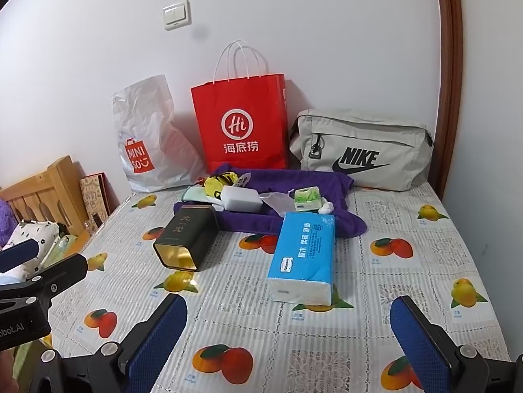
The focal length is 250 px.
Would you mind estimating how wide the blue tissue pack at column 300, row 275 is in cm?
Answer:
About 8.6 cm
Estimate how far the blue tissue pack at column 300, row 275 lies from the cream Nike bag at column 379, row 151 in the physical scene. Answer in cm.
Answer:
About 39.5 cm
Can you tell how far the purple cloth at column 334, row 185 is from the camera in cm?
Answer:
About 57.0 cm
